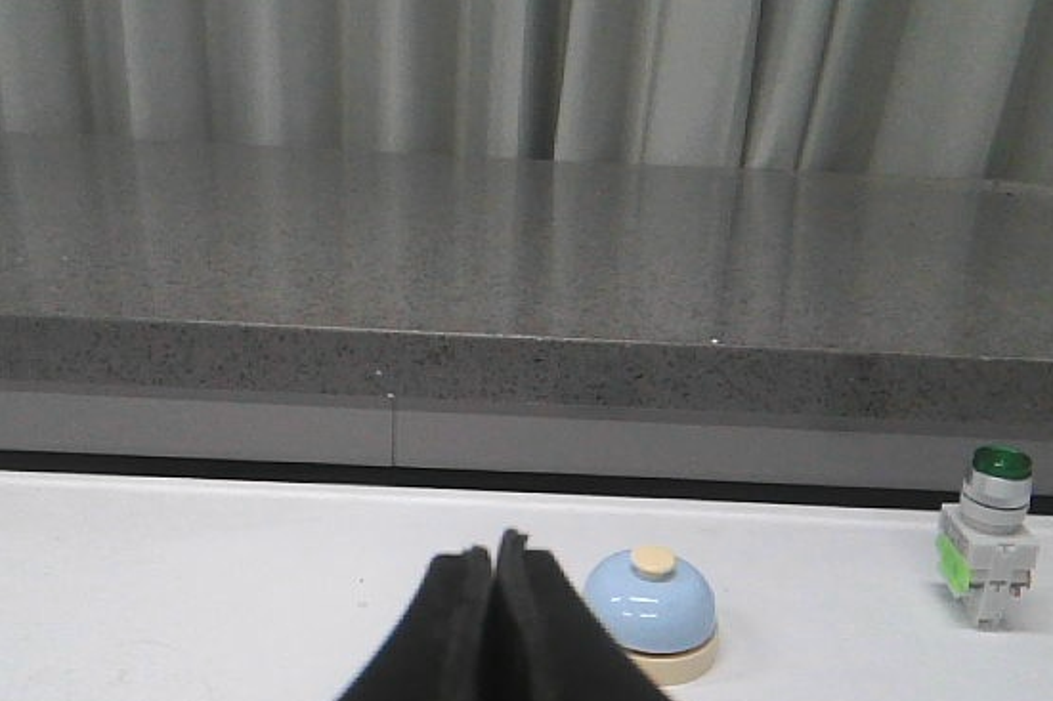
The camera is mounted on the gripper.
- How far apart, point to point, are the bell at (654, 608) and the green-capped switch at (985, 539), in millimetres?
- About 156 millimetres
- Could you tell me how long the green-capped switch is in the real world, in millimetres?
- About 90 millimetres
